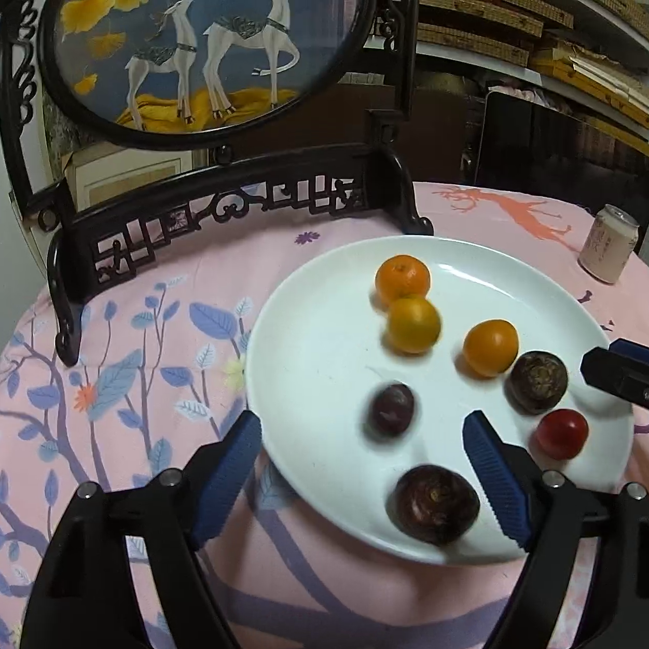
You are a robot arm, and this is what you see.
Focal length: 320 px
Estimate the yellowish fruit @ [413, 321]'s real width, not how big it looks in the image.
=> In reality, the yellowish fruit @ [413, 321] is 33 millimetres wide.
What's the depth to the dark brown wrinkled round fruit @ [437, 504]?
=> The distance between the lens and the dark brown wrinkled round fruit @ [437, 504] is 116 millimetres.
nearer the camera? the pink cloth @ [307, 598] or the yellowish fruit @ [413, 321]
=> Of the yellowish fruit @ [413, 321] and the pink cloth @ [307, 598], the one nearer the lens is the pink cloth.
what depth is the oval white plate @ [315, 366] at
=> From the look of it, the oval white plate @ [315, 366] is 200 millimetres from the camera.
